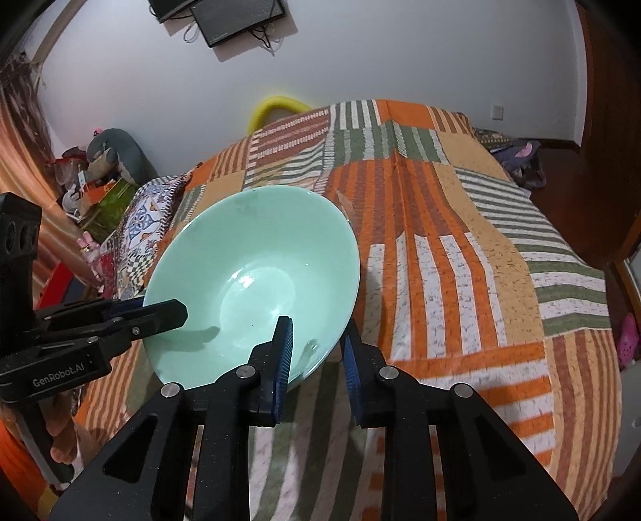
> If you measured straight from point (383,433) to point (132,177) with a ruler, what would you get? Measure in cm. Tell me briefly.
Best guess: 165 cm.
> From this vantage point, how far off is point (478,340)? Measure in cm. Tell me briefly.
Estimated at 13 cm.
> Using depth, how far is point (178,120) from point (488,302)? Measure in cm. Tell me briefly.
156 cm
